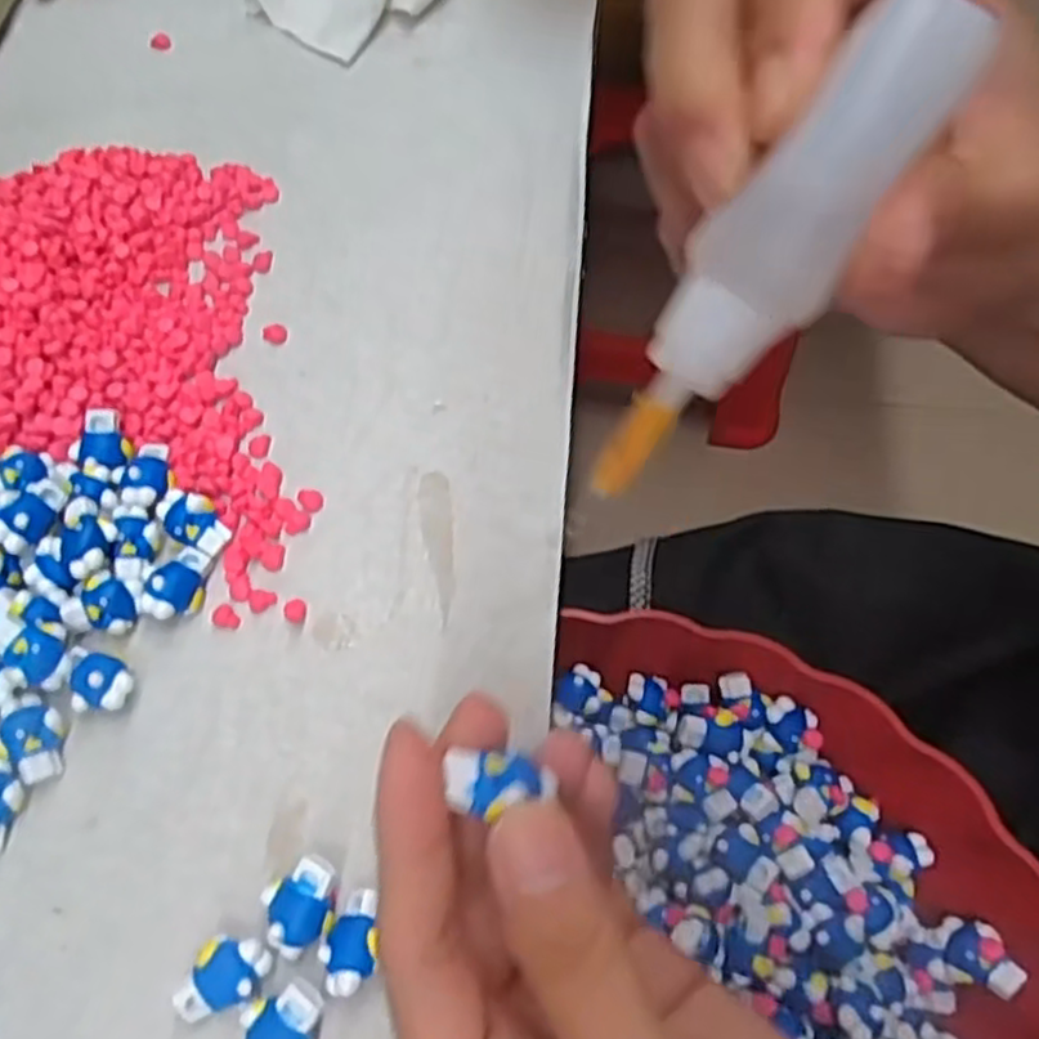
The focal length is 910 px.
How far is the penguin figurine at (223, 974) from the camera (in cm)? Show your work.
Edges: (250, 937), (201, 1022)
True span ≈ 2.2 cm
Apparent span = √((250 − 201)² + (1022 − 937)²) = 98 px
Depth = focal length × true span / apparent span = 910 × 2.2 / 98 = 20.4 cm
